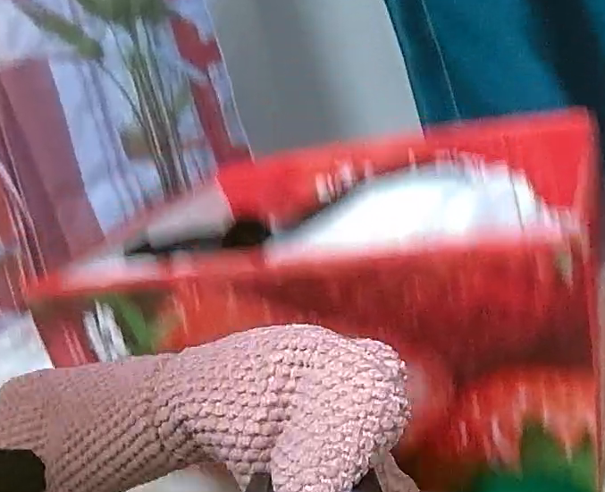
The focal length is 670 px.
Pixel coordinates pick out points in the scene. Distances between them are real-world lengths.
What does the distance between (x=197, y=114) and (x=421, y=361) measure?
90.9 cm

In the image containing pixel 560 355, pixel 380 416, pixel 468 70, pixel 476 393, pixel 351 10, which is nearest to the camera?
pixel 380 416

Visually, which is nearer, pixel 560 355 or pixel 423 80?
pixel 560 355

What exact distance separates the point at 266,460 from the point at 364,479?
24mm

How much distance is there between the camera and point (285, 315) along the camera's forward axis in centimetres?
28.8

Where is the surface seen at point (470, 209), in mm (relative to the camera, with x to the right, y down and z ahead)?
(67, -15, 261)

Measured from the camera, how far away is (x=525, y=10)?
0.473m

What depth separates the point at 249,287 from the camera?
0.290 m

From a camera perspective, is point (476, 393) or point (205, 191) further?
point (205, 191)

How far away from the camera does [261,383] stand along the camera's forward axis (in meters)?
0.145

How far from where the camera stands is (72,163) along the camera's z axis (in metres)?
0.875

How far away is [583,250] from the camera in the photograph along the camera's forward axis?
22.3cm

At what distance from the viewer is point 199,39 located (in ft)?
3.670

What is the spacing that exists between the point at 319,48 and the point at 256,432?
2.015m

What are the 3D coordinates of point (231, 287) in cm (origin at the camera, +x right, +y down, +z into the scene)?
(-3.2, 1.8, 29.5)

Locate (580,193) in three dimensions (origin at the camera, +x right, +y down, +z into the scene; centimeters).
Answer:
(12.1, -2.5, 27.4)

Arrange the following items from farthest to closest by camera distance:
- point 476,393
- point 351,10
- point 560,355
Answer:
point 351,10
point 476,393
point 560,355

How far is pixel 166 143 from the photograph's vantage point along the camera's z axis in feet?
3.393

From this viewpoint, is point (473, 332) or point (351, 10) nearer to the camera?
point (473, 332)

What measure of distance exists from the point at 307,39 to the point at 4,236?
1.470 m

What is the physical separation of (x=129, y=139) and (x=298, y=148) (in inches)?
48.51

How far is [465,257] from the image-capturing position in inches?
9.51

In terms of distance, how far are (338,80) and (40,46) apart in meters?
1.339
